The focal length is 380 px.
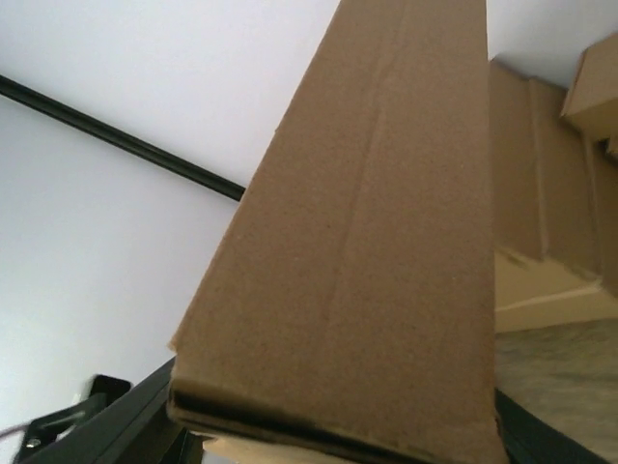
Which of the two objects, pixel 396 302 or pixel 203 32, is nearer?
pixel 396 302

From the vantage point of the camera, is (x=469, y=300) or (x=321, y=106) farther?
(x=321, y=106)

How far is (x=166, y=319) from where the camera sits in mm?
773

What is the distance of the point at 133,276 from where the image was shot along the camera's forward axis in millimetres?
773

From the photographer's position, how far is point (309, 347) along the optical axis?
2.45 inches

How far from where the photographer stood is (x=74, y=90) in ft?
2.49

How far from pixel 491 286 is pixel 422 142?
3.8 cm

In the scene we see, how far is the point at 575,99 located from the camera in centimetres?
40.1

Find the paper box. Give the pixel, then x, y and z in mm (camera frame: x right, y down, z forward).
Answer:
(377, 242), at (14, 2, 75)

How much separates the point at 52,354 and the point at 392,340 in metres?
0.81

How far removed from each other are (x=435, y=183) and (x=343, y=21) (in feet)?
0.22

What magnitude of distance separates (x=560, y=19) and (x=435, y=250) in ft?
1.56

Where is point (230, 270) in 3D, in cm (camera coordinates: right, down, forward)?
(-1.4, 0.7, 6.8)

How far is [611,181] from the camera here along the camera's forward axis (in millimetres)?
395

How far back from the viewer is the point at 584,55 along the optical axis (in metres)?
0.42

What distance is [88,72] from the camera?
70.1 centimetres

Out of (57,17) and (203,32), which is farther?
(57,17)

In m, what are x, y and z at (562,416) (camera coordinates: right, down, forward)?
(0.263, 0.189, 0.384)
